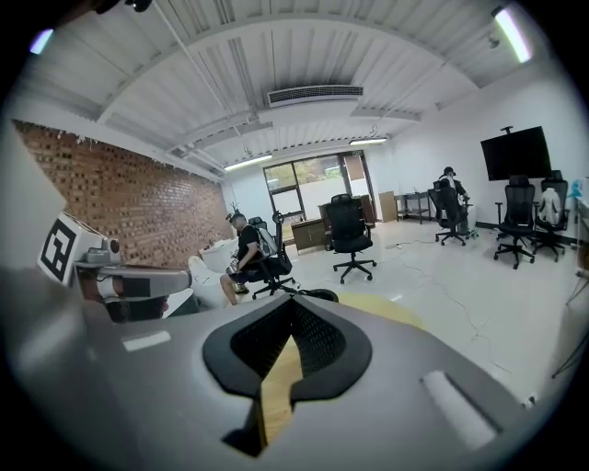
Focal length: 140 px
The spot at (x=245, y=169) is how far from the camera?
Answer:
Approximately 409.2 centimeters.
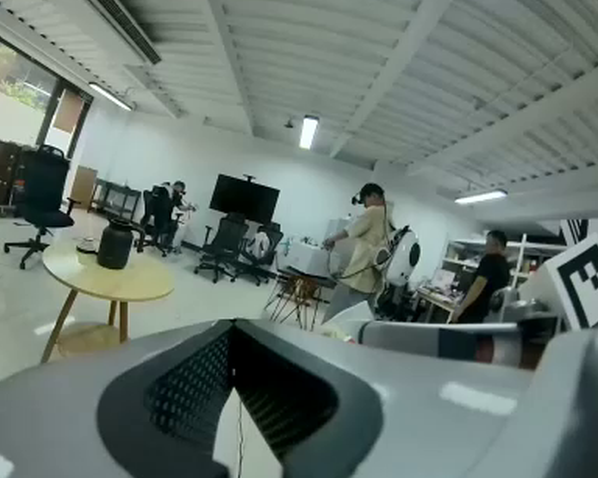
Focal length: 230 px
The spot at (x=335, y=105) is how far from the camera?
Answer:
Approximately 311.9 centimeters.
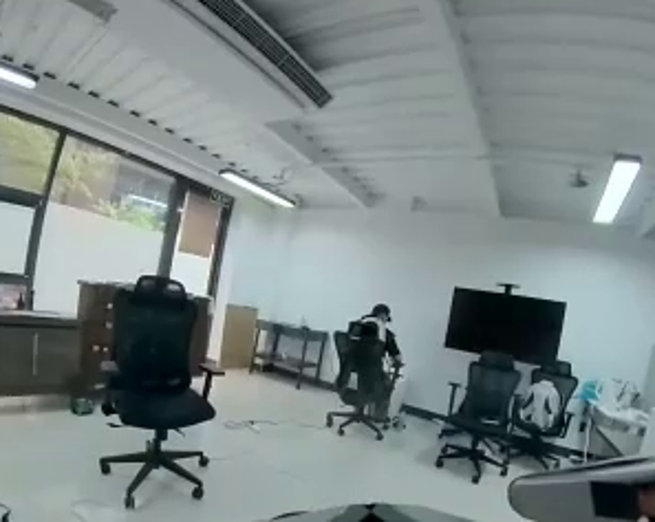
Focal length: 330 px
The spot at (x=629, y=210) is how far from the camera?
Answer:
Approximately 293.2 centimeters.
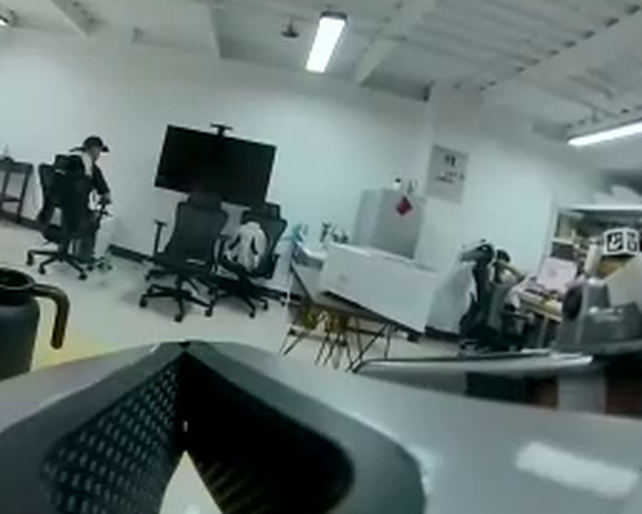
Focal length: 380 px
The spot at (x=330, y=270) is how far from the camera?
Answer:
Approximately 207.4 centimeters.
